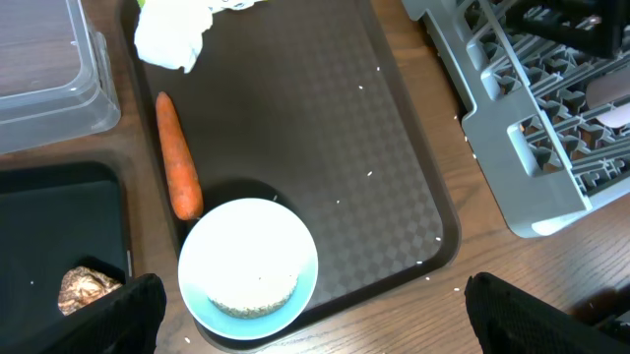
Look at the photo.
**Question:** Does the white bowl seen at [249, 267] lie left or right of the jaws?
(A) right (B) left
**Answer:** (B)

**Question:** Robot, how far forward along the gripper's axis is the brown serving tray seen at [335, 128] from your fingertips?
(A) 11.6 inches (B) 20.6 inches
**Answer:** (A)

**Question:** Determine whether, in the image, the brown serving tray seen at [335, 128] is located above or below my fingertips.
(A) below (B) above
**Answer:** (B)

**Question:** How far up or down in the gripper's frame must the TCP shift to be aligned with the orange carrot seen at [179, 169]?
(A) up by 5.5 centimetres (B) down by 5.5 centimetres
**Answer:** (B)

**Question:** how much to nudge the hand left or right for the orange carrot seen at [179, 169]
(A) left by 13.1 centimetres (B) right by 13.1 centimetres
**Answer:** (A)

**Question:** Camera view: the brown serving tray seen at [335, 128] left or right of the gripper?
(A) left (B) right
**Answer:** (B)

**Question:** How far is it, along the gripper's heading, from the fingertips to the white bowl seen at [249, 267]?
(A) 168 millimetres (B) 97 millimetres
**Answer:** (A)

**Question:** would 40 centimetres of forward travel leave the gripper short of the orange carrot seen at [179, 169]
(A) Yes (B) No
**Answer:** (B)

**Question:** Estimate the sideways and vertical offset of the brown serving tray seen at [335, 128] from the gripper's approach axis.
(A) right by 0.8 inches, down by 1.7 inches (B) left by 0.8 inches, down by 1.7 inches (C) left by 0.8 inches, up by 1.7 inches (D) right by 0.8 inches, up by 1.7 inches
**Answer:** (A)

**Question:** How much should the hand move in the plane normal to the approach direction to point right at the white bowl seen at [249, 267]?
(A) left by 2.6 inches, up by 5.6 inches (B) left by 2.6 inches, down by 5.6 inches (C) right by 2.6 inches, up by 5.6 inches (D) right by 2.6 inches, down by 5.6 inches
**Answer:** (B)

